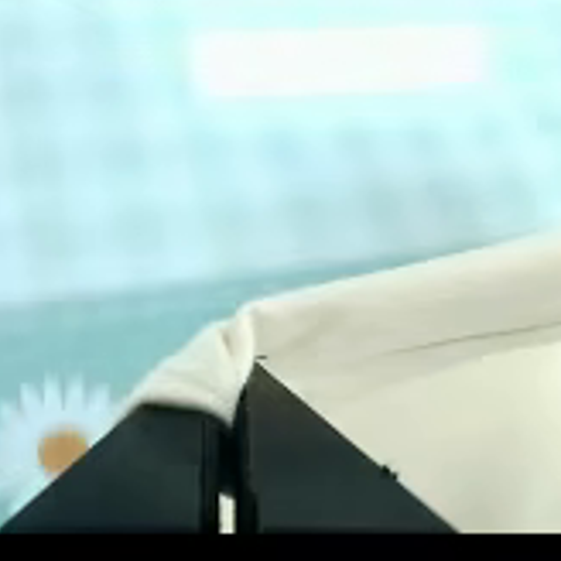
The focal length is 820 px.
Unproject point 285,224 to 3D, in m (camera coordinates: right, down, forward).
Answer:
(0.005, -0.052, 0.751)

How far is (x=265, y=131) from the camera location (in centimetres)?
79.1

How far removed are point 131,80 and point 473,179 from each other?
0.350 metres

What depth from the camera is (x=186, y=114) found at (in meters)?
0.777

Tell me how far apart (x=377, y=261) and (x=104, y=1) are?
373 millimetres

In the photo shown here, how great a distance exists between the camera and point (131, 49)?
788 mm

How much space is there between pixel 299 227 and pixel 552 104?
34.4cm

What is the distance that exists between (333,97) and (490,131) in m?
0.170

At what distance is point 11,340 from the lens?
0.635 metres

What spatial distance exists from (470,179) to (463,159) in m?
0.024

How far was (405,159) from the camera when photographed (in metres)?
0.817

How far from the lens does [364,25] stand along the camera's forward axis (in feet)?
2.883

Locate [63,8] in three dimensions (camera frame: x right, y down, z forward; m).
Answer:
(-0.212, -0.266, 0.786)

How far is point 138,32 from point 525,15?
45.0 centimetres

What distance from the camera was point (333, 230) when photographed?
0.760 m

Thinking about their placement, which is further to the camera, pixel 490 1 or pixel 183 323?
pixel 490 1

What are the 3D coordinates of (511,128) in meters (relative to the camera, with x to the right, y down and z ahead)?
(0.241, -0.160, 0.869)

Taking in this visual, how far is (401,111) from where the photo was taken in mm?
841

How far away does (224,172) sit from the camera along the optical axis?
2.492ft
